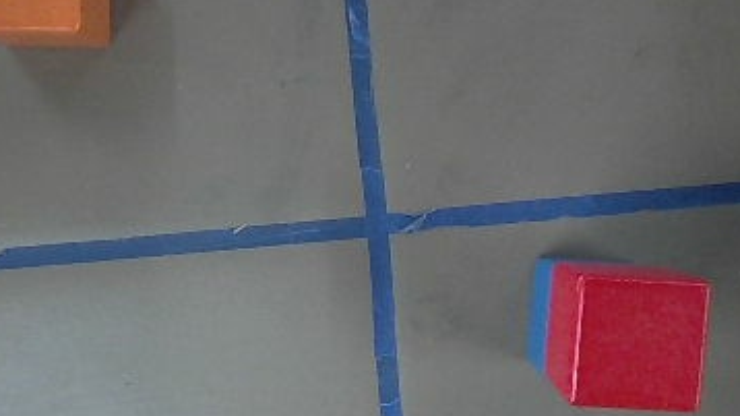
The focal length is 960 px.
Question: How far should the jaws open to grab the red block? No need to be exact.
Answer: Roughly 62 mm

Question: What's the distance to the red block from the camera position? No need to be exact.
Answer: Roughly 347 mm

